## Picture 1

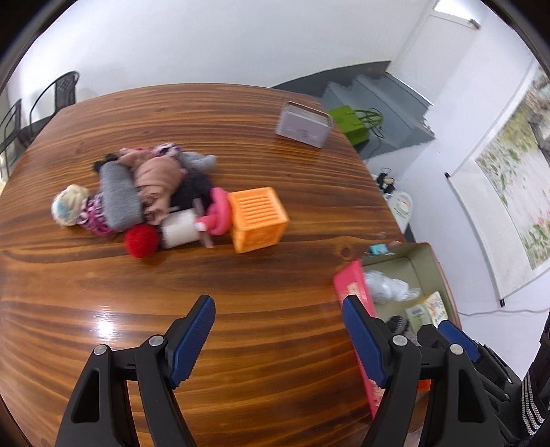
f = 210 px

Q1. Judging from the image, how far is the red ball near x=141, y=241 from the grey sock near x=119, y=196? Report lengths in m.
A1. 0.058 meters.

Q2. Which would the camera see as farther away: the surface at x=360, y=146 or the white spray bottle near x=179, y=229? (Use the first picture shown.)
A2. The surface at x=360, y=146.

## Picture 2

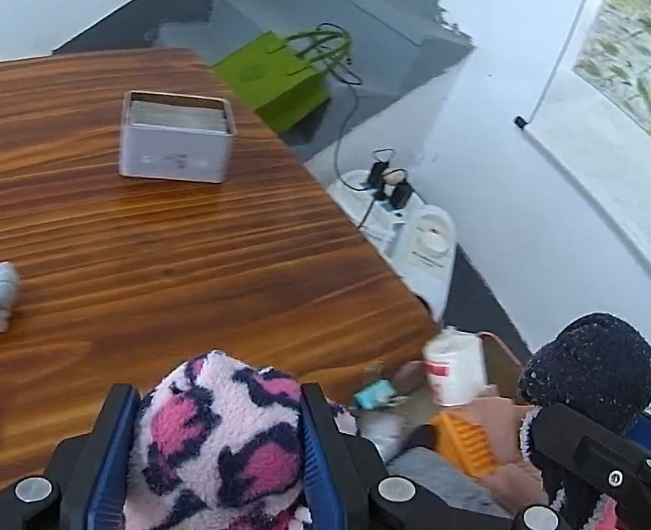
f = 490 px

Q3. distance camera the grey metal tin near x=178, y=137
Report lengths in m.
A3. 0.437 meters.

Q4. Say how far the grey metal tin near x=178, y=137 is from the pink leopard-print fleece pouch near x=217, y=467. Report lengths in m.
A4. 0.400 meters.

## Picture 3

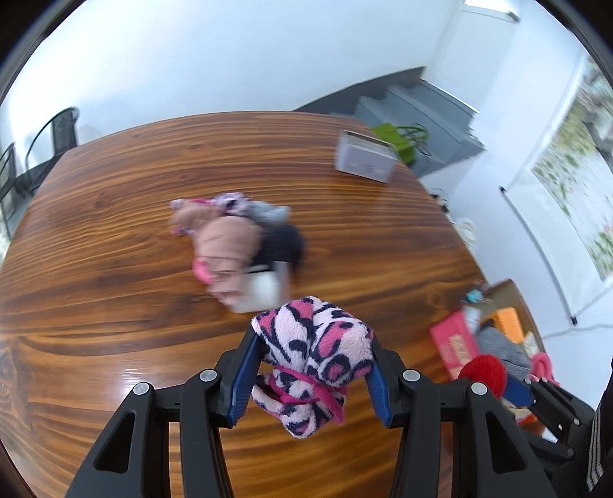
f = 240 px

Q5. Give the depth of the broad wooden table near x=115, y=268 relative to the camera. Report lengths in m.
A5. 0.227 meters.

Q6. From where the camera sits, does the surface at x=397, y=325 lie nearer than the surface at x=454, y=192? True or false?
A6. True.

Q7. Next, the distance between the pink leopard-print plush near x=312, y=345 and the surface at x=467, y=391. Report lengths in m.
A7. 0.064 meters.

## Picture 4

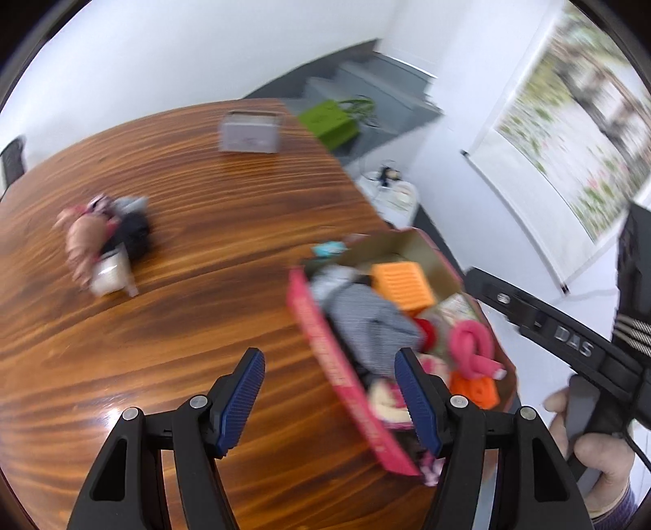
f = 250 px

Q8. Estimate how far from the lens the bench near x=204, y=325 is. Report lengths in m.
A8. 0.231 meters.

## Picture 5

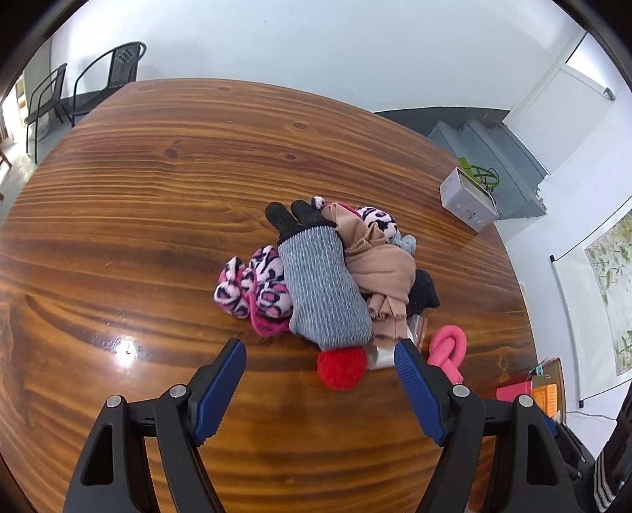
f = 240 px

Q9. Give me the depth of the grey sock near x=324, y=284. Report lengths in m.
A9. 0.160 meters.

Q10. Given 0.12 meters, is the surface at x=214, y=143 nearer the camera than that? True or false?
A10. False.

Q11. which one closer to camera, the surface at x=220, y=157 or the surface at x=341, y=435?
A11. The surface at x=341, y=435.

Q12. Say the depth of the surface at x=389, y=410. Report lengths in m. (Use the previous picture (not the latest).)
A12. 0.158 meters.

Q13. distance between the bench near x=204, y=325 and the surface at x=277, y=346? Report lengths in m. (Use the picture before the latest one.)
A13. 0.080 meters.

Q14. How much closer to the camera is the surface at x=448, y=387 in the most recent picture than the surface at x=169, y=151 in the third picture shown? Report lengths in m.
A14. 0.300 meters.

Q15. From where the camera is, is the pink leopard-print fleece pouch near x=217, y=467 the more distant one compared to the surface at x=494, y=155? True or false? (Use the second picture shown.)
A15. False.

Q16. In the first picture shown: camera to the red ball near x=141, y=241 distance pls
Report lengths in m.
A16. 0.196 meters.

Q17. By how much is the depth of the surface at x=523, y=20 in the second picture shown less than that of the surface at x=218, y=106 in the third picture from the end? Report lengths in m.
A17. 0.215 meters.

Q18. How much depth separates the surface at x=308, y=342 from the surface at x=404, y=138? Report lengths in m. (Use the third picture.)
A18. 0.922 meters.

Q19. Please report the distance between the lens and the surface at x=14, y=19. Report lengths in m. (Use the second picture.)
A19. 1.358 meters.

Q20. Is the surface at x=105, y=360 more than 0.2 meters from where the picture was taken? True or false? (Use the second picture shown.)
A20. True.

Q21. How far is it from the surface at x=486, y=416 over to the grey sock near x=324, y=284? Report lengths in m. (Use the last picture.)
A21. 0.122 meters.

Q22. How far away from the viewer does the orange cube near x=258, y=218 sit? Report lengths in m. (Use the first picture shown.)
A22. 0.227 meters.

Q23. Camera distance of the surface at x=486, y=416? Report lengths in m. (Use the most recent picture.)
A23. 0.061 meters.

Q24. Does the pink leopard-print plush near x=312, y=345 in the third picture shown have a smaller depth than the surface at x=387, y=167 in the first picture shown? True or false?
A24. True.

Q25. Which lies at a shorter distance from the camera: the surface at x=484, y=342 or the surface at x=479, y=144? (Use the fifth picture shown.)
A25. The surface at x=484, y=342.

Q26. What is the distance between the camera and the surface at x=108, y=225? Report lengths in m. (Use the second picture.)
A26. 0.400 meters.

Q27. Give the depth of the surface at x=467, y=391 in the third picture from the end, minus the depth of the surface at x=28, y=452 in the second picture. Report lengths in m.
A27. -0.184 meters.

